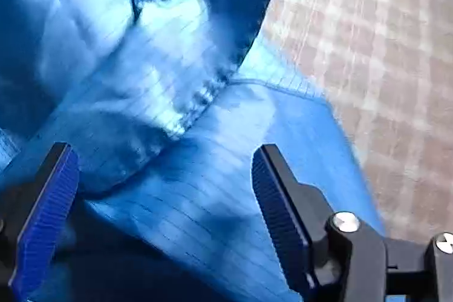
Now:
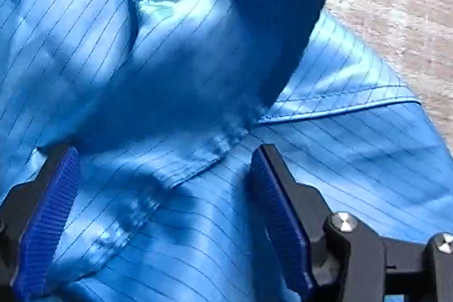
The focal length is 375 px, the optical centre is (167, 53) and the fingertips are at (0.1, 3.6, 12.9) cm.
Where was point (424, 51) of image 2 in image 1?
[344, 72]
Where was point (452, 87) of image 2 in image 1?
[363, 101]
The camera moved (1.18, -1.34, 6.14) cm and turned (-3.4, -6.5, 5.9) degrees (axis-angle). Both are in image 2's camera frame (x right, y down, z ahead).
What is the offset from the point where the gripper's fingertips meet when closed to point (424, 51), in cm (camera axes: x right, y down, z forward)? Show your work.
Match in image 1: (344, 72)
Lens distortion: too large to triangulate
Estimated depth: about 17.5 cm
Right of the camera: about 14.5 cm
Down from the camera: about -0.1 cm
From the fingertips = (right, down, depth) - fingertips = (14.5, -0.1, 17.5) - (0.1, 3.6, 12.9) = (14.4, -3.7, 4.6) cm
Would closing now pinch that exact spot? no
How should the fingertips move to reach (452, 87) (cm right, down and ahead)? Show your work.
Match in image 1: (363, 101)
Lens distortion: too large to triangulate
Estimated depth: about 16.1 cm
Right of the camera: about 15.6 cm
Down from the camera: about 1.9 cm
From the fingertips = (right, down, depth) - fingertips = (15.6, 1.9, 16.1) - (0.1, 3.6, 12.9) = (15.5, -1.7, 3.2) cm
Would closing now pinch that exact spot? no
